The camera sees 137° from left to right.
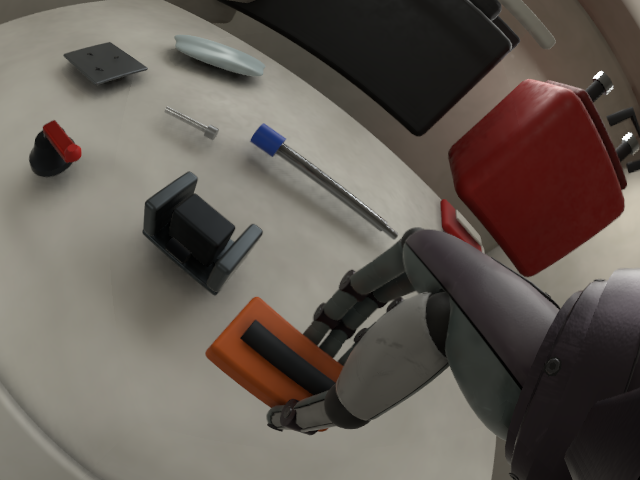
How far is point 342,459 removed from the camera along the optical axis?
257 mm

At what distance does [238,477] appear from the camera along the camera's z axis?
0.623ft

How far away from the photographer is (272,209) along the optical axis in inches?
16.65

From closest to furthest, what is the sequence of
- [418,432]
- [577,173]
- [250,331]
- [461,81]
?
[250,331] → [418,432] → [577,173] → [461,81]

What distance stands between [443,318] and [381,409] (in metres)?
0.04

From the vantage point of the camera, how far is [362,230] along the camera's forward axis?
20.86 inches

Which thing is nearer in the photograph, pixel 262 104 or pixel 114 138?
pixel 114 138

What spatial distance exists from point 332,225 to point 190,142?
0.29m

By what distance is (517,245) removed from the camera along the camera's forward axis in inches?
41.30

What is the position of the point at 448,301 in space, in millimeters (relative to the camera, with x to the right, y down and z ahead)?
(40, 19, 75)

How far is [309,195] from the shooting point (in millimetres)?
495

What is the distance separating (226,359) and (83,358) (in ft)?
0.62

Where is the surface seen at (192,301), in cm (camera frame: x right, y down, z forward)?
(-14.5, 7.0, 27.6)

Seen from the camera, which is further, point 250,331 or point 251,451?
point 251,451

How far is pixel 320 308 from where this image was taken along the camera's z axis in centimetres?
17.9

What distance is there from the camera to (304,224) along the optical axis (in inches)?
17.55

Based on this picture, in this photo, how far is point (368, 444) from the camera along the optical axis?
286 mm

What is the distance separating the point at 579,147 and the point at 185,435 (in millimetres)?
1403

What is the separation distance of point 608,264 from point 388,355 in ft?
7.90

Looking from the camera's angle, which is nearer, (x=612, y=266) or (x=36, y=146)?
(x=36, y=146)

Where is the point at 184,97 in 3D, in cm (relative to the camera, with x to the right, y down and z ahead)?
(-27.9, -29.3, 44.8)

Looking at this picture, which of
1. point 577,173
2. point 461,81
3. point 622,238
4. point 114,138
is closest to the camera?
point 114,138

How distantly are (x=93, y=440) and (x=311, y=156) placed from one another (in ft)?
2.00
